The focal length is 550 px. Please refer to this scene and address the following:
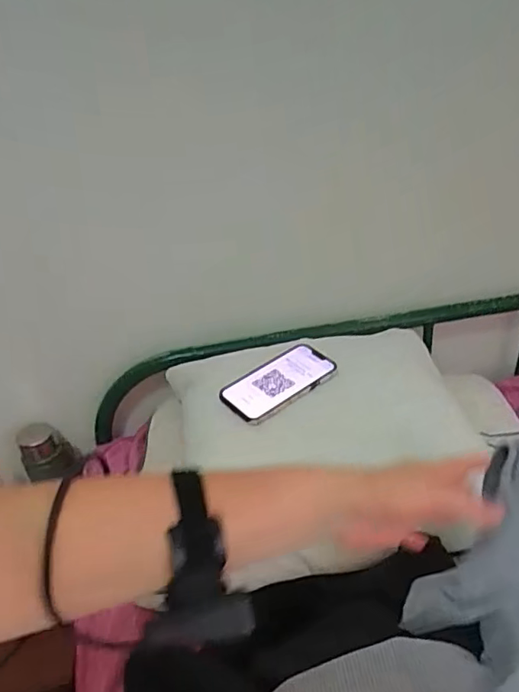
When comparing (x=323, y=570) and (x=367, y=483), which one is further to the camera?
(x=323, y=570)

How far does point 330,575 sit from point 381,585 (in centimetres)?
5.9

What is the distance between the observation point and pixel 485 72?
545 mm

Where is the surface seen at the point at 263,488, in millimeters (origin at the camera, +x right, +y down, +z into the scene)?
(3, 100, 376)

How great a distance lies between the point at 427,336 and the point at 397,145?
1.408ft

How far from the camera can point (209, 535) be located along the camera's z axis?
1.156 feet

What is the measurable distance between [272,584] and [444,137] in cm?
53.3

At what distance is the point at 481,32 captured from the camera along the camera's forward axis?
0.486 m

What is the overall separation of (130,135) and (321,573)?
48.1 cm

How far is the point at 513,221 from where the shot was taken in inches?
33.22

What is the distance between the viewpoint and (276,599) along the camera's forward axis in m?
0.587

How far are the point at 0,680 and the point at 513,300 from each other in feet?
3.289

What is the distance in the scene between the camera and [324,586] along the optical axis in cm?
59.0

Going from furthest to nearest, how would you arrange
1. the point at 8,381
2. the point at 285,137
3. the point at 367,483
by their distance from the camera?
1. the point at 8,381
2. the point at 285,137
3. the point at 367,483

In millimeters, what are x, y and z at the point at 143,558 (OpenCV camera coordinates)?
(-74, 136, 343)

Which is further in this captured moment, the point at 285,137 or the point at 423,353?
the point at 423,353

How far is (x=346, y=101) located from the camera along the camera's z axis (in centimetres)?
49.4

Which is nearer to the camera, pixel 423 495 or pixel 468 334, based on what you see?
pixel 423 495

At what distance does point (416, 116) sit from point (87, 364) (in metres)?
0.607

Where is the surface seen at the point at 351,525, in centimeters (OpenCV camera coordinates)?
(6.4, 12.5, 37.4)

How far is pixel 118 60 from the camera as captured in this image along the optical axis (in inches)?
9.99

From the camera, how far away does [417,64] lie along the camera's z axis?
0.486 meters

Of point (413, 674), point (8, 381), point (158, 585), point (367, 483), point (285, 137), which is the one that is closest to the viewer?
point (158, 585)
